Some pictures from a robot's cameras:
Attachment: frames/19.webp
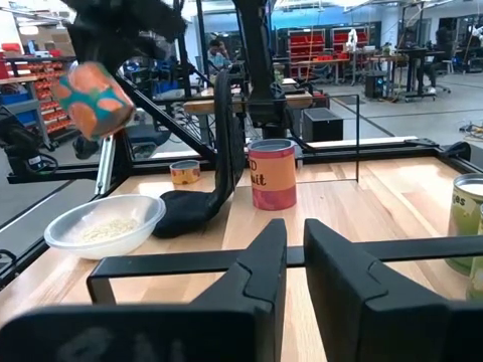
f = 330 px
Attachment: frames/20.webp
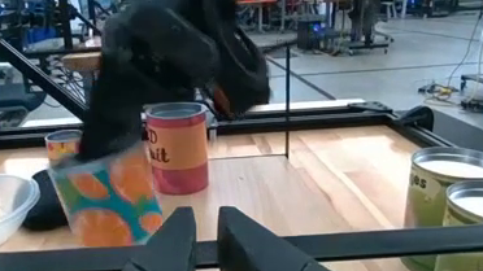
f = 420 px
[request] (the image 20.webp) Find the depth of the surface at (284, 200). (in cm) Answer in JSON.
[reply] {"result_cm": 43.3}
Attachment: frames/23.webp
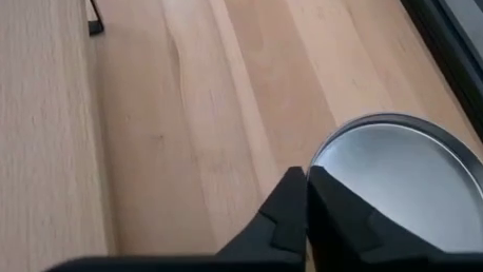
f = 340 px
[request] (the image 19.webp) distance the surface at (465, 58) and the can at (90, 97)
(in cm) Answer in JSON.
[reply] {"result_cm": 591.6}
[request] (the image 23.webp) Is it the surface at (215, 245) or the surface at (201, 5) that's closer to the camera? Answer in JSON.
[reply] {"result": "surface at (215, 245)"}
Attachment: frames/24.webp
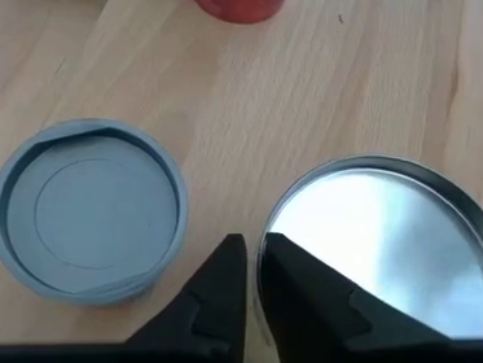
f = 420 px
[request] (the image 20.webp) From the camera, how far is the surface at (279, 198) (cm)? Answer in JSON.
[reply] {"result_cm": 43.6}
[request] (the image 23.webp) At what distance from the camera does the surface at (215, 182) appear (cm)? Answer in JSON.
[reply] {"result_cm": 20.4}
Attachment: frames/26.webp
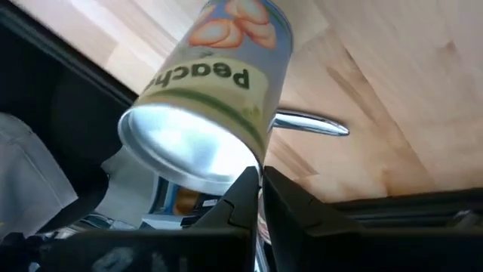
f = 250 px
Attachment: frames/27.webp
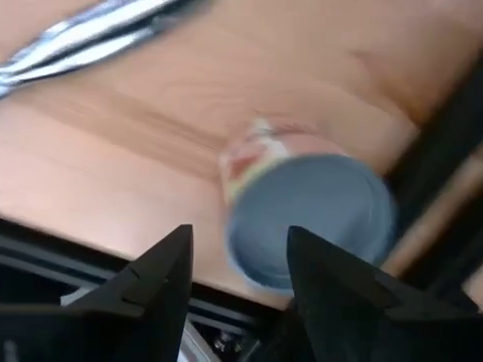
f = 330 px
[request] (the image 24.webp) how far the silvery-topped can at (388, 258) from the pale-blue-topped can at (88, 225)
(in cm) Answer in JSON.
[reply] {"result_cm": 9.7}
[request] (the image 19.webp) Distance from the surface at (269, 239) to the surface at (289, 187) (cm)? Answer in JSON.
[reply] {"result_cm": 36.1}
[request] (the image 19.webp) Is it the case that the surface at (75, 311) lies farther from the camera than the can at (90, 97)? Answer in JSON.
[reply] {"result": false}
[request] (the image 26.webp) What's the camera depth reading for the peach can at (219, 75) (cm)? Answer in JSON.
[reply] {"result_cm": 9.7}
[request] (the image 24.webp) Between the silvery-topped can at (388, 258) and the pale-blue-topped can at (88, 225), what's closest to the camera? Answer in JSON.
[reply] {"result": "silvery-topped can"}
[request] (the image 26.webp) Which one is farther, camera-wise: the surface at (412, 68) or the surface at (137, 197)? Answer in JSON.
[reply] {"result": "surface at (137, 197)"}
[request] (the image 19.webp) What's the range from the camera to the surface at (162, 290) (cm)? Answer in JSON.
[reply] {"result_cm": 38.3}
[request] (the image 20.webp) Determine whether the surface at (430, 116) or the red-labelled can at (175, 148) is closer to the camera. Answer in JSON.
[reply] {"result": "red-labelled can at (175, 148)"}
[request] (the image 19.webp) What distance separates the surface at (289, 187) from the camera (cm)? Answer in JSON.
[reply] {"result_cm": 44.2}
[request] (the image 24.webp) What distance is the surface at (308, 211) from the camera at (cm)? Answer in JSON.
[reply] {"result_cm": 11.5}
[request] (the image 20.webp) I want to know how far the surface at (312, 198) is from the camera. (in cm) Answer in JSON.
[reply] {"result_cm": 44.0}
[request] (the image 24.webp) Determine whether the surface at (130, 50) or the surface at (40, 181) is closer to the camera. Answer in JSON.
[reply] {"result": "surface at (40, 181)"}
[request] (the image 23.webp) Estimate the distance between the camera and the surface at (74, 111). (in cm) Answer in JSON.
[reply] {"result_cm": 17.1}
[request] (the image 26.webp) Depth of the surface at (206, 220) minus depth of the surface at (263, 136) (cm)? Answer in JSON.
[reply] {"result_cm": -3.8}
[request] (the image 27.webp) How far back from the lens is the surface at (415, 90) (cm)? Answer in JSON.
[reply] {"result_cm": 16.5}
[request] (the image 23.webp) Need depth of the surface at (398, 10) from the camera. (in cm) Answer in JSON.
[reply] {"result_cm": 27.0}
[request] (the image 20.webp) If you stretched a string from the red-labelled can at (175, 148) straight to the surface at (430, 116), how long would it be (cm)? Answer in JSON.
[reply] {"result_cm": 51.3}
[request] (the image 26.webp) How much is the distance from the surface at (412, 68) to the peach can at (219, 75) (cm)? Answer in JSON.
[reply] {"result_cm": 12.7}
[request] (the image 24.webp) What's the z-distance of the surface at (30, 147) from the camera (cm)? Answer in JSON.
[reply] {"result_cm": 13.9}
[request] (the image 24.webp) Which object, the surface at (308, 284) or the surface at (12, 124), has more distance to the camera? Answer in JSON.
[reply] {"result": "surface at (12, 124)"}
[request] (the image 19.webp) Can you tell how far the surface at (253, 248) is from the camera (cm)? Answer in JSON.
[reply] {"result_cm": 8.1}
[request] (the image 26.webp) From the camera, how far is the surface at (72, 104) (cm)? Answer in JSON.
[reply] {"result_cm": 53.4}
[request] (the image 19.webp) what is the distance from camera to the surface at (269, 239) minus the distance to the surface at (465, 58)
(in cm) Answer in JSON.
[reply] {"result_cm": -462.8}
